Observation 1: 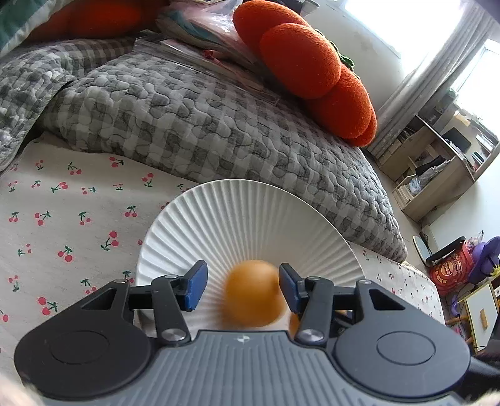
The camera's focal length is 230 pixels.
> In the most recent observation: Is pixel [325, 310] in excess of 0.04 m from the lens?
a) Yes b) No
a) Yes
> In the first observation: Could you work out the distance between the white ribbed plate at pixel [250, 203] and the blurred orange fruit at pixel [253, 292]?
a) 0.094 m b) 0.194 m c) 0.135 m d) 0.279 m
a) 0.094 m
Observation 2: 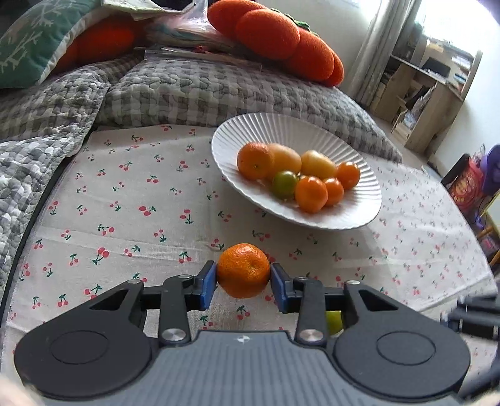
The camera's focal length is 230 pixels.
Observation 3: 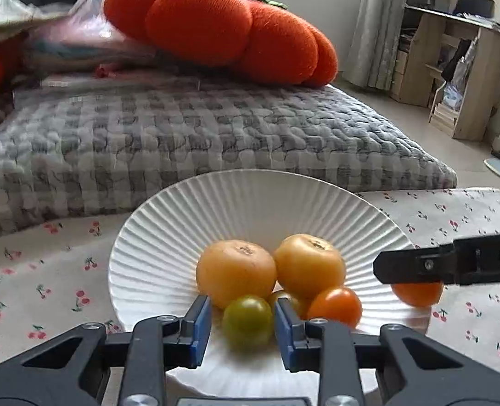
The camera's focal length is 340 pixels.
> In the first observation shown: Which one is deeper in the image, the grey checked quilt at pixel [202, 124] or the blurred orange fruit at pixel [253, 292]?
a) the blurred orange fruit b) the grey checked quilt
b) the grey checked quilt
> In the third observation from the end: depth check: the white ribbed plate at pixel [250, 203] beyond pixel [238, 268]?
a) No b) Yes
b) Yes
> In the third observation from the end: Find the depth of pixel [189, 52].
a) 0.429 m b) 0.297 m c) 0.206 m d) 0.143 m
b) 0.297 m
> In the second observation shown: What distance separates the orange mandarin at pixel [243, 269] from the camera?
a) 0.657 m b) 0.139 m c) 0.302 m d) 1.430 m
b) 0.139 m
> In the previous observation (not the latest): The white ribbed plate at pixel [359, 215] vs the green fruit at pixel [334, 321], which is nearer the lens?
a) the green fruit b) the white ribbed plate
a) the green fruit
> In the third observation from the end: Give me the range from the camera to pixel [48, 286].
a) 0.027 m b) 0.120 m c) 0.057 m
b) 0.120 m
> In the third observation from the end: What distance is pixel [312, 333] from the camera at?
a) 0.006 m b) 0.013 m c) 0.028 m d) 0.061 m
d) 0.061 m
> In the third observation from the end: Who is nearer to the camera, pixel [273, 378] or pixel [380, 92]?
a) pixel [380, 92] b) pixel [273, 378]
b) pixel [273, 378]
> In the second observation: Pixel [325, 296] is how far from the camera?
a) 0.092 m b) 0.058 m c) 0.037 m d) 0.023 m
a) 0.092 m
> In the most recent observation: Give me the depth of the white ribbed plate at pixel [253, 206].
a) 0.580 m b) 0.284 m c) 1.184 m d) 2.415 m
b) 0.284 m
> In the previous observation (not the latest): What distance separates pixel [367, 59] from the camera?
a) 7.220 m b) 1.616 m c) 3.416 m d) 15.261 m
b) 1.616 m
